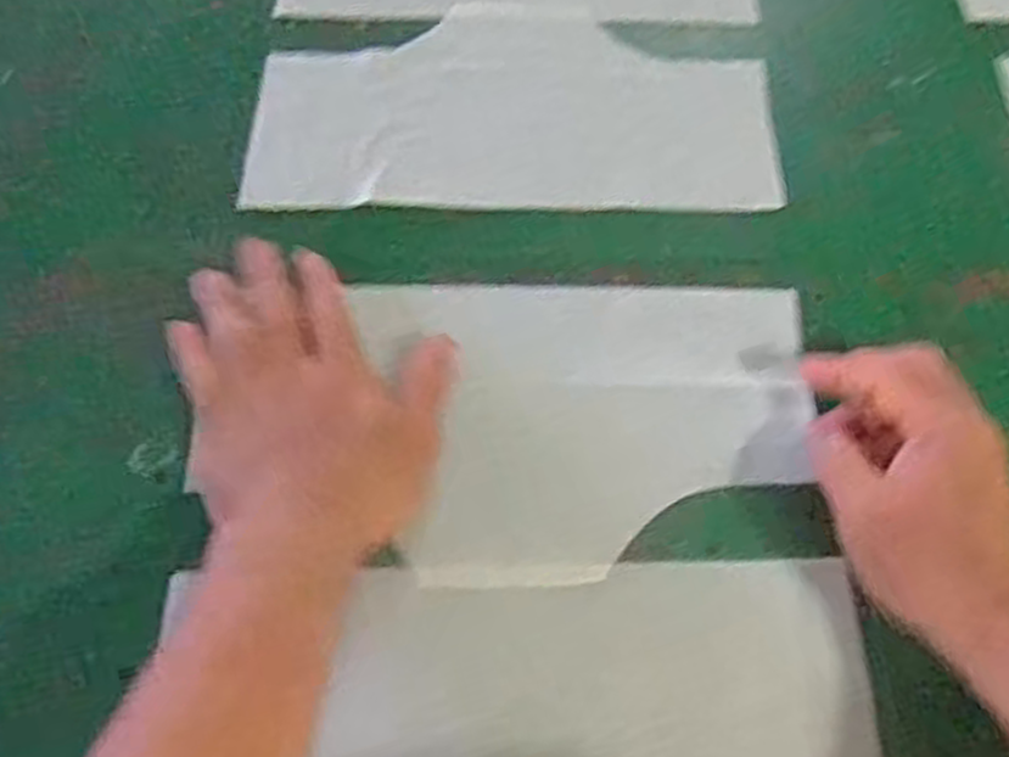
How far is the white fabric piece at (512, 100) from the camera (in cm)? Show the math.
Endpoints: (256, 111), (771, 111)
Actual span ≈ 32.9 cm
Apparent span = 771 − 256 = 515 px
Focal length ≈ 970 px
Distance = focal length × actual span ÷ apparent span = 970 × 32.9 ÷ 515 = 62.0 cm
